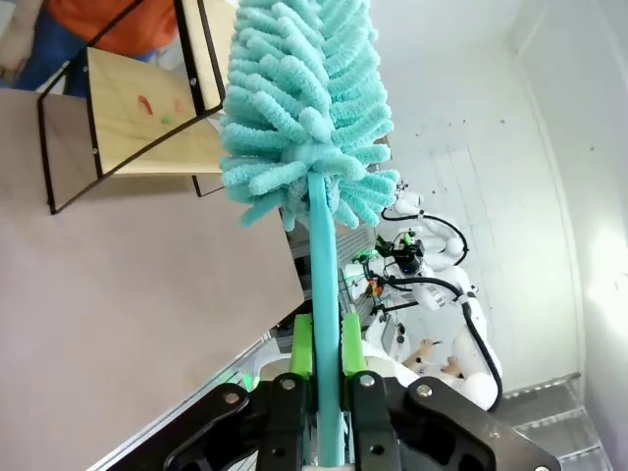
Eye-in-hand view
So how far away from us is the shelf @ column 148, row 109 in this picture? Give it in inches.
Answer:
Depth: 18.6 inches.
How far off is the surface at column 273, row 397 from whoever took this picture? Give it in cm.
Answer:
Its depth is about 9.1 centimetres.
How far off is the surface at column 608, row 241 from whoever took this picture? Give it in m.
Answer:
The depth is 2.127 metres.
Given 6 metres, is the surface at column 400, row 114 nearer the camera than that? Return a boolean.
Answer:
True
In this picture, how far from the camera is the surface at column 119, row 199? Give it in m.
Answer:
It's 0.574 metres away.
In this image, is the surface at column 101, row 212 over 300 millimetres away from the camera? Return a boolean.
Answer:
True
